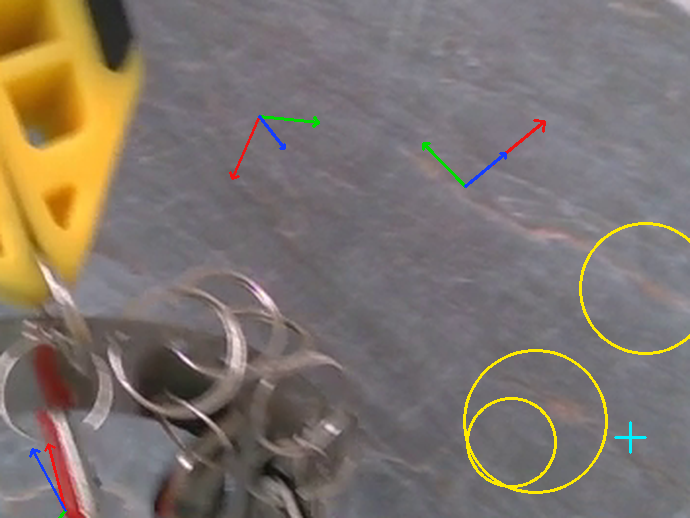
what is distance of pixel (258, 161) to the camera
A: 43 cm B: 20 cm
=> A
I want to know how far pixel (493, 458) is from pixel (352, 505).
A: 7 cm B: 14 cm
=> A
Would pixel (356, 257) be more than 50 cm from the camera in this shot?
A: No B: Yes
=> A
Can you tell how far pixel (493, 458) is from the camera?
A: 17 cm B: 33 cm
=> B
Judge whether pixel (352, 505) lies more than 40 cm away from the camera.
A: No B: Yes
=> A
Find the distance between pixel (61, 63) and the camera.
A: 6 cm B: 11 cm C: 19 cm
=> B
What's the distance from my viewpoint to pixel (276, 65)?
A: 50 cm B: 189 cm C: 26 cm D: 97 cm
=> A
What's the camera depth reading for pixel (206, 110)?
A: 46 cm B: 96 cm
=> A
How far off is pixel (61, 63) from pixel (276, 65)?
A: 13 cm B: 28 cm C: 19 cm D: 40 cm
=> D
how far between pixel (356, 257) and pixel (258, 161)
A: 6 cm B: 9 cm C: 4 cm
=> B
